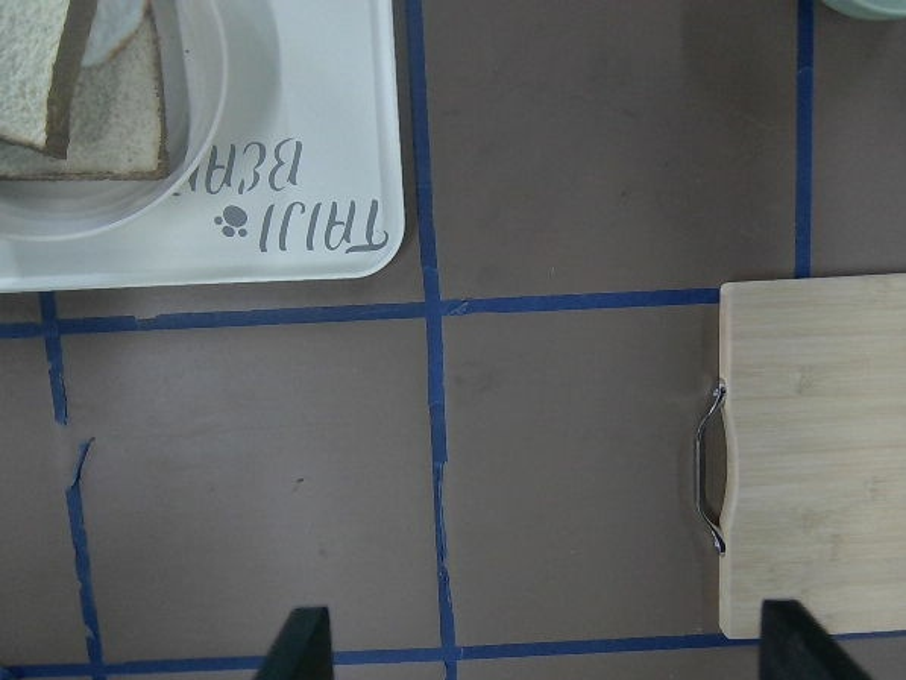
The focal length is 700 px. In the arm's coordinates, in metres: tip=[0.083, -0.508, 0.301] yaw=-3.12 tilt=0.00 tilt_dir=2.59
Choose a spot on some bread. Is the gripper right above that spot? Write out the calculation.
Bread: pixel (41, 31)
Spot straight below the gripper: (507, 409)
Offset right in the image ≈ -0.246 m
Offset up in the image ≈ 0.219 m
Image right, in the arm's axes = (cos(yaw), sin(yaw)) = (cos(-3.12), sin(-3.12)) = (-1.000, -0.022)
Image up, in the arm's axes = (-sin(yaw), cos(yaw)) = (0.022, -1.000)
Move = offset right × image right + offset up × image up = -0.246 × (-1.000, -0.022) + 0.219 × (0.022, -1.000) = (0.251, -0.214) m
Target = tip + move = (0.083, -0.508) + (0.251, -0.214) = (0.334, -0.722) m
Length of the move = √(0.251² + (-0.214)²) = 0.330 m
Lined up (within 0.02 m)? 0.330 ≥ 0.02, so no
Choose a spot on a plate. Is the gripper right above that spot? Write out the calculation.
Plate: pixel (38, 211)
Spot straight below the gripper: (507, 409)
Offset right in the image ≈ -0.292 m
Offset up in the image ≈ 0.132 m
Image right, in the arm's axes = (cos(yaw), sin(yaw)) = (cos(-3.12), sin(-3.12)) = (-1.000, -0.022)
Image up, in the arm's axes = (-sin(yaw), cos(yaw)) = (0.022, -1.000)
Move = offset right × image right + offset up × image up = -0.292 × (-1.000, -0.022) + 0.132 × (0.022, -1.000) = (0.295, -0.126) m
Target = tip + move = (0.083, -0.508) + (0.295, -0.126) = (0.378, -0.634) m
Length of the move = √(0.295² + (-0.126)²) = 0.321 m
Lined up (within 0.02 m)? 0.321 ≥ 0.02, so no
